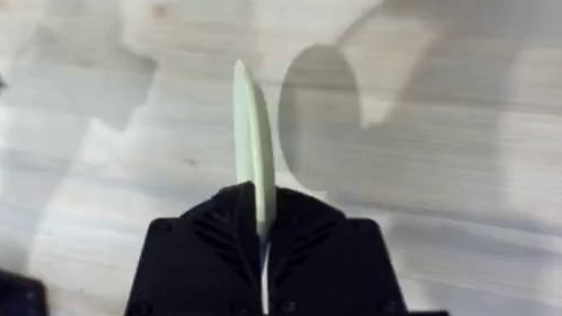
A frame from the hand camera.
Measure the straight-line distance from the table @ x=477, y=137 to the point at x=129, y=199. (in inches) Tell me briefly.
Straight line: 12.3 inches.
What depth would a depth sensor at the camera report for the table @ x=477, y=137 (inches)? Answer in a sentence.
The depth is 12.2 inches.
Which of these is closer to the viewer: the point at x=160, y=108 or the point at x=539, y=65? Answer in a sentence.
The point at x=539, y=65 is closest.
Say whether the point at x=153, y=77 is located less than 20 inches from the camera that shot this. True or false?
true
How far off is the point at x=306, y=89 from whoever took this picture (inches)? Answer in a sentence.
The point at x=306, y=89 sits about 12.9 inches away.
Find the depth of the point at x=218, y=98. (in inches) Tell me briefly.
About 13.6 inches.
